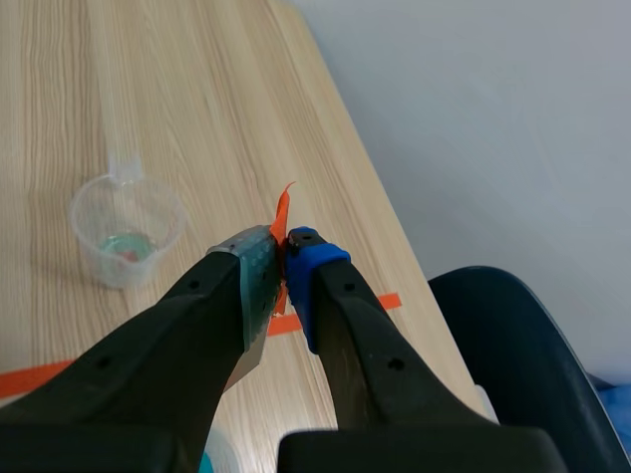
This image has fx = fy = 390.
- Pixel (86, 88) closer than the pale cup seen at (127, 231)? Answer yes or no.
- No.
- How far away does pixel (441, 222) sit from the point where this was shot?
- 116.2 cm.
- does pixel (587, 287) exceed 200 cm in distance from the camera
Answer yes or no.
- No.
- Which has the larger depth value, pixel (156, 108) or pixel (90, 329)?
- Pixel (156, 108).
- Which of these two is further from the camera: pixel (303, 399), pixel (219, 113)?
- Pixel (219, 113).
- Could you work out the distance between the pale cup seen at (127, 231) and pixel (303, 399)?
- 26.3 cm.
